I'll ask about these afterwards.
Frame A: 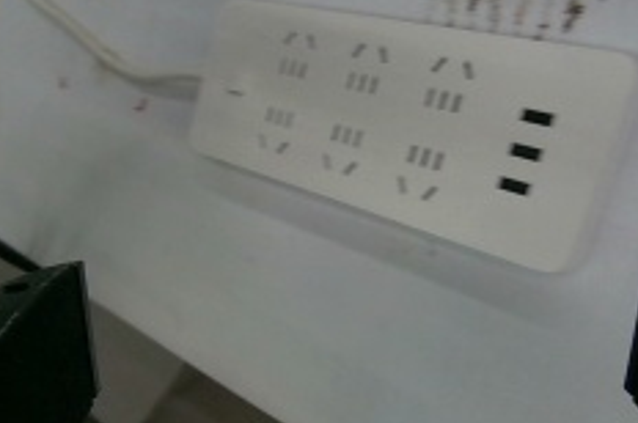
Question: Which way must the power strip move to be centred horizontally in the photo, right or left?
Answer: Left.

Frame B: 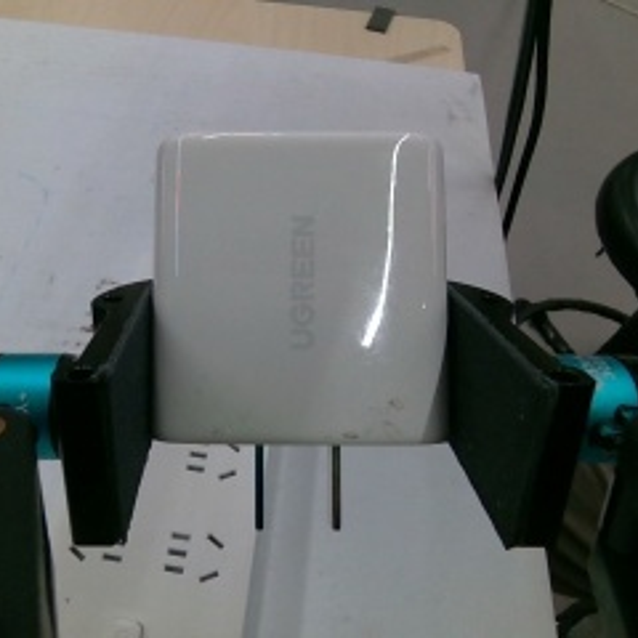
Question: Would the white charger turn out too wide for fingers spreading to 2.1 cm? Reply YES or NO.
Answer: YES.

